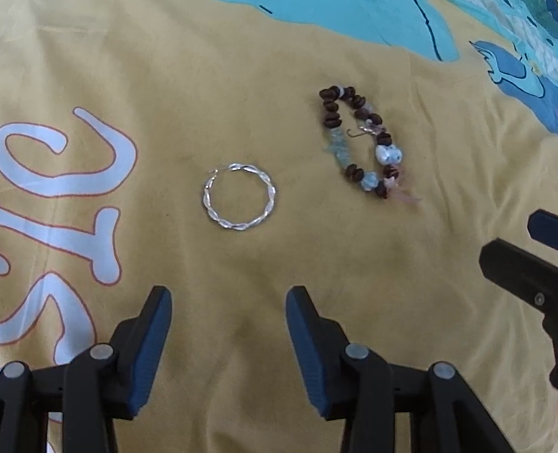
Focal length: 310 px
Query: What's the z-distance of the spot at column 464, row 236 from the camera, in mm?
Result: 185
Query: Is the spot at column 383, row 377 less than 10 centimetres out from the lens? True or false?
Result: True.
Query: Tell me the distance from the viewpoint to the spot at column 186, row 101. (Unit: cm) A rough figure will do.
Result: 17
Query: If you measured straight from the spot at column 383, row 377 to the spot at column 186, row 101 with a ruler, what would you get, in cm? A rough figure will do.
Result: 17
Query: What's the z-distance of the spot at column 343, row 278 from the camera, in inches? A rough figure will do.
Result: 6
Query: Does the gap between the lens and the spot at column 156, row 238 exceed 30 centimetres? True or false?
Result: False.
